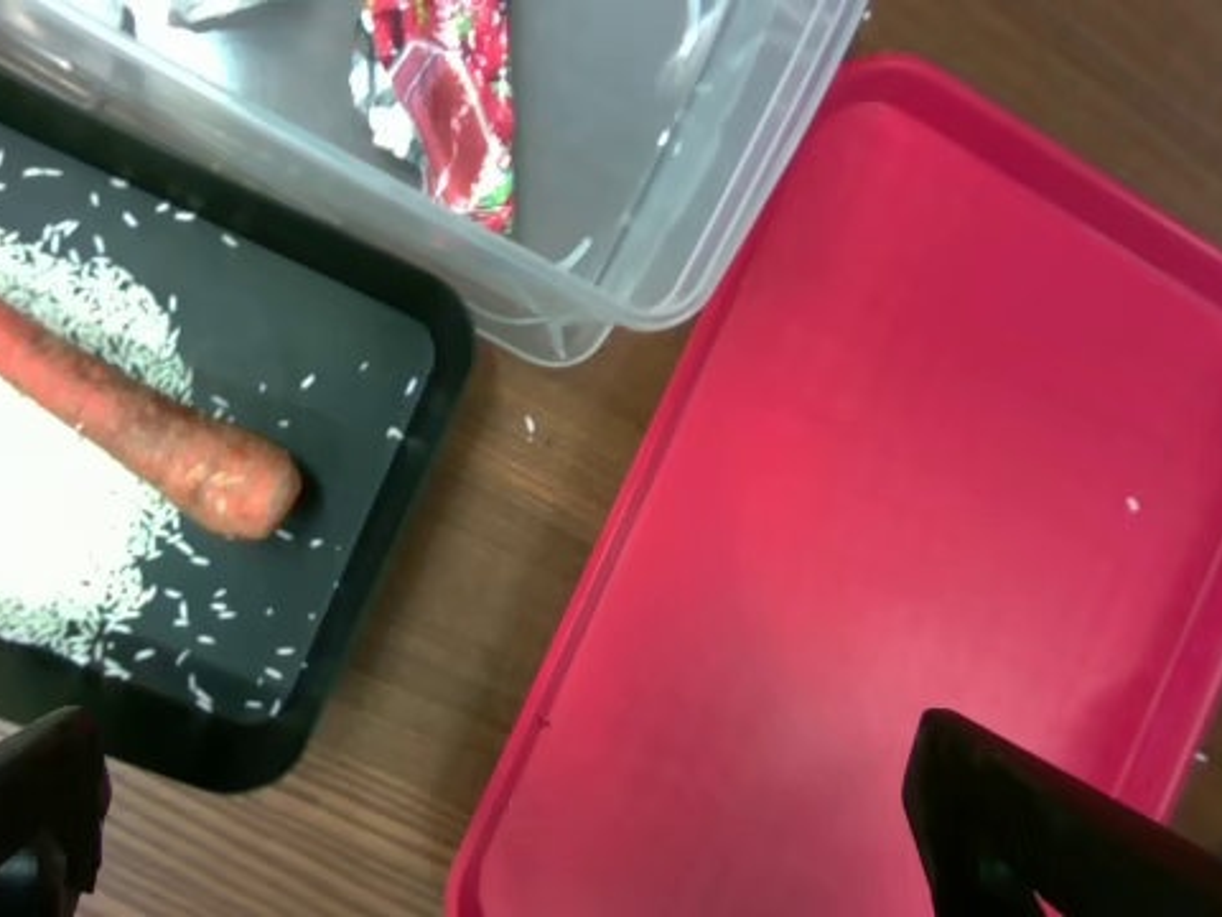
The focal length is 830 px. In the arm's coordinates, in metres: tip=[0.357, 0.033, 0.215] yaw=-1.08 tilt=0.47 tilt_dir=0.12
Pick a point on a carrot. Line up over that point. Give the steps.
Carrot: pixel (105, 403)
Spot straight below the gripper: (408, 540)
Offset right in the picture ≈ -0.099 m
Offset up in the picture ≈ 0.047 m
Picture right, in the arm's axes = (cos(yaw), sin(yaw)) = (cos(-1.08), sin(-1.08)) = (0.471, -0.882)
Picture up, in the arm's axes = (-sin(yaw), cos(yaw)) = (0.882, 0.471)
Move = offset right × picture right + offset up × picture up = -0.099 × (0.471, -0.882) + 0.047 × (0.882, 0.471) = (-0.005, 0.109) m
Goal = tip + move = (0.357, 0.033) + (-0.005, 0.109) = (0.352, 0.142) m
Distance to move = √((-0.005)² + 0.109²) = 0.109 m
Lined up already (within 0.02 m)? 0.109 ≥ 0.02, so no
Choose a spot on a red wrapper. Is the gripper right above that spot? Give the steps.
Red wrapper: pixel (444, 92)
Spot straight below the gripper: (408, 540)
Offset right in the picture ≈ 0.011 m
Offset up in the picture ≈ 0.161 m
Picture right, in the arm's axes = (cos(yaw), sin(yaw)) = (cos(-1.08), sin(-1.08)) = (0.471, -0.882)
Picture up, in the arm's axes = (-sin(yaw), cos(yaw)) = (0.882, 0.471)
Move = offset right × picture right + offset up × picture up = 0.011 × (0.471, -0.882) + 0.161 × (0.882, 0.471) = (0.147, 0.066) m
Goal = tip + move = (0.357, 0.033) + (0.147, 0.066) = (0.504, 0.099) m
Distance to move = √(0.147² + 0.066²) = 0.161 m
Lined up (within 0.02 m)? 0.161 ≥ 0.02, so no
